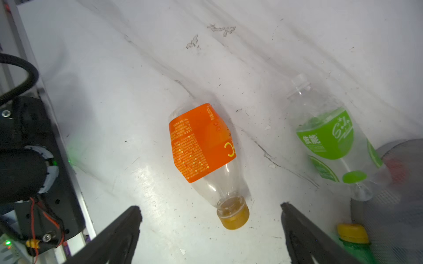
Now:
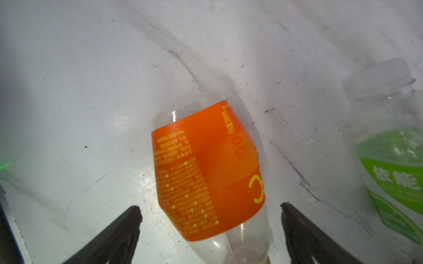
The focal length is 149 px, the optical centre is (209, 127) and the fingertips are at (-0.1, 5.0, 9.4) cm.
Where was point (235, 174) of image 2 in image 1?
[216, 141]
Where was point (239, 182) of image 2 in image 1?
[218, 144]
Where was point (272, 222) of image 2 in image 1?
[248, 182]
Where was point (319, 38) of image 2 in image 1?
[265, 64]
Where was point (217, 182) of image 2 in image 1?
[206, 146]
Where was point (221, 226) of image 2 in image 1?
[210, 168]
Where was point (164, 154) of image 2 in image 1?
[177, 132]
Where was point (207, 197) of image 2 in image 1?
[202, 154]
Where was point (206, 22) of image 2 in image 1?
[196, 62]
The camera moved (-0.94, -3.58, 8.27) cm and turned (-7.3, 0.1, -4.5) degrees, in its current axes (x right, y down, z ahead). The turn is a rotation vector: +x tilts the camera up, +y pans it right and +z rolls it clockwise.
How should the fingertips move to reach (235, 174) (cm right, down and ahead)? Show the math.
In image 1: (216, 141)
Lens distortion: small
Without the rotation = (216, 141) rotated by (7.3, -0.1, 4.5) degrees = (215, 122)
Disparity in y = 122 - 174 = -52 px
Pixels from centre = 122 - 127 = -5 px
Depth = (focal length * move down - pixels from centre * move ahead) / disparity = (149 * (-3.58) - (-5) * 8.27) / (-52) = (-533.42 - (-41.35)) / (-52) = -492.07 / (-52) = 9.5 cm
Right of the camera: about 1.7 cm
Down from the camera: about 2.8 cm
From the fingertips = (right, down, depth) - fingertips = (1.7, 2.8, 9.5) - (-0.1, 5.0, 9.4) = (1.8, -2.2, 0.1) cm
If I closed now, would that point be between the fingertips? no
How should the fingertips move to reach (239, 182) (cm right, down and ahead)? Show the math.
In image 1: (218, 144)
Lens distortion: small
Without the rotation = (218, 144) rotated by (7.3, -0.1, 4.5) degrees = (217, 126)
Disparity in y = 126 - 182 = -56 px
Pixels from centre = 126 - 127 = -1 px
Depth = (focal length * move down - pixels from centre * move ahead) / disparity = (149 * (-3.58) - (-1) * 8.27) / (-56) = (-533.42 - (-8.27)) / (-56) = -525.15 / (-56) = 9.4 cm
Right of the camera: about 1.9 cm
Down from the camera: about 3.2 cm
From the fingertips = (right, down, depth) - fingertips = (1.9, 3.2, 9.4) - (-0.1, 5.0, 9.4) = (2.0, -1.8, 0.0) cm
If I closed now, would that point be between the fingertips? maybe
